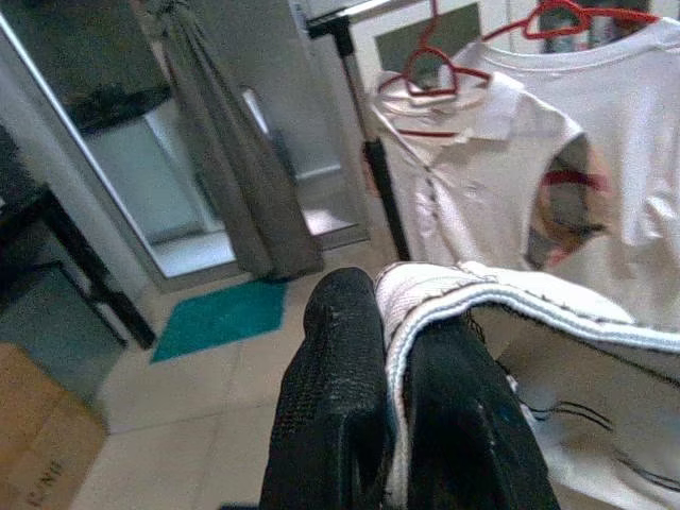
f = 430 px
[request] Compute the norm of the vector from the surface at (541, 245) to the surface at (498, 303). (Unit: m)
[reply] 0.528 m
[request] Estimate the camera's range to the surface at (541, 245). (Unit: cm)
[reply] 55.1 cm
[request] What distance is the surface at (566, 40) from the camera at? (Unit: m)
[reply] 0.529 m
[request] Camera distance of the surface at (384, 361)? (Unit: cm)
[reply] 6.5 cm
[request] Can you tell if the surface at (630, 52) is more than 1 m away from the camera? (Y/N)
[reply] N
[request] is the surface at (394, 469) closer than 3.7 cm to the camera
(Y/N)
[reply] N
